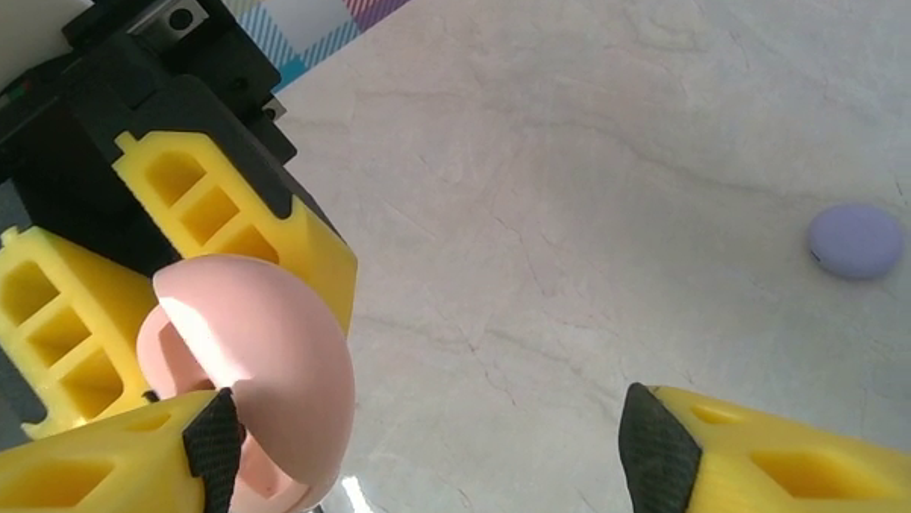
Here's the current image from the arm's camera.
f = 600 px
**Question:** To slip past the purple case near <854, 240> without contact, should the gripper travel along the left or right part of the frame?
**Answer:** Left

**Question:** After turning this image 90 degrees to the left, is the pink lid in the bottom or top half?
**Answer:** Bottom

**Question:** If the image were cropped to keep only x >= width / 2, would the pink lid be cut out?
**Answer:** Yes

